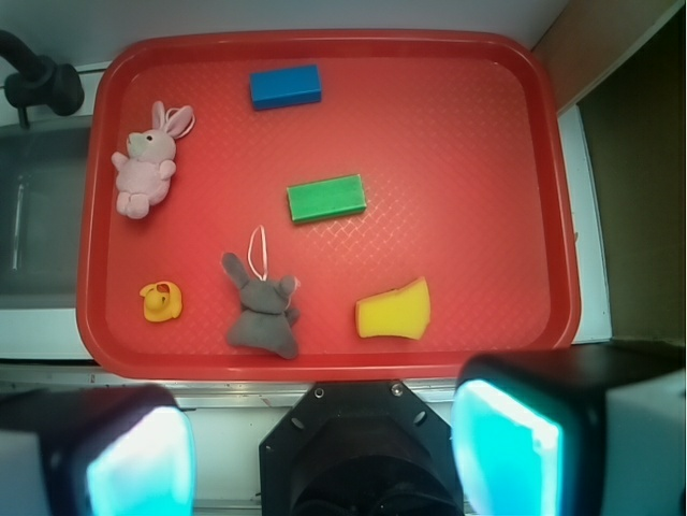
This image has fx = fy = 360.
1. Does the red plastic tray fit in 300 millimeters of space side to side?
no
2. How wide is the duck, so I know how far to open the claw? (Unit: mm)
30 millimeters
